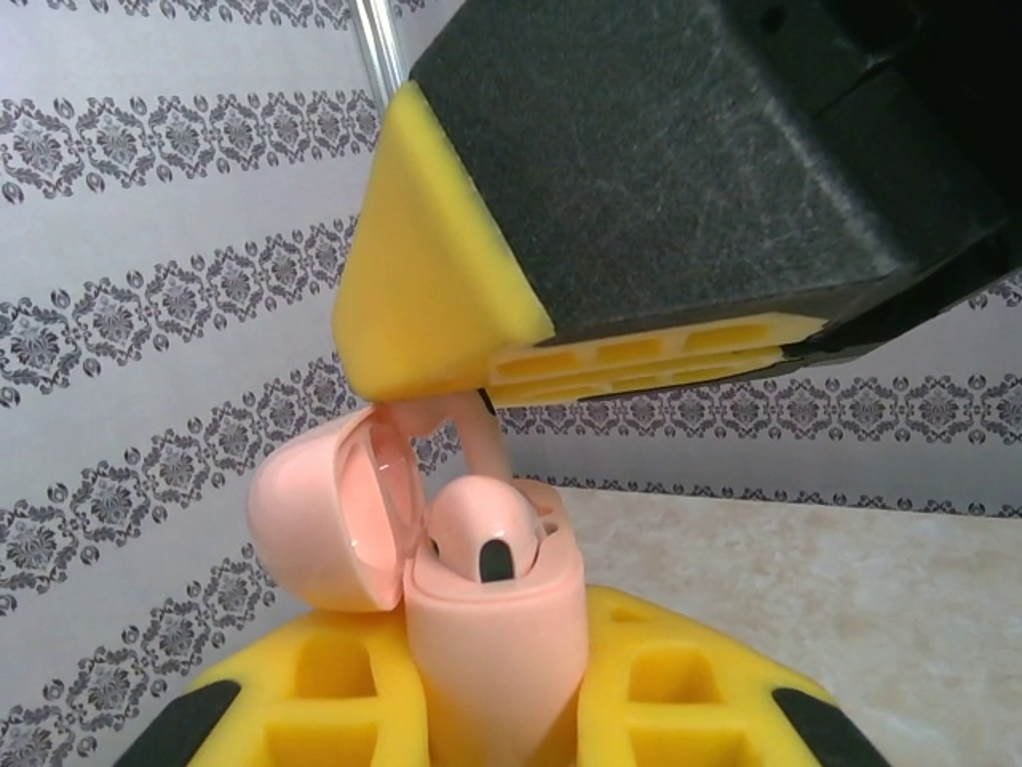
### Please work out how wide the pale pink earbud near (x=484, y=531) is. Use millimetres.
13 millimeters.

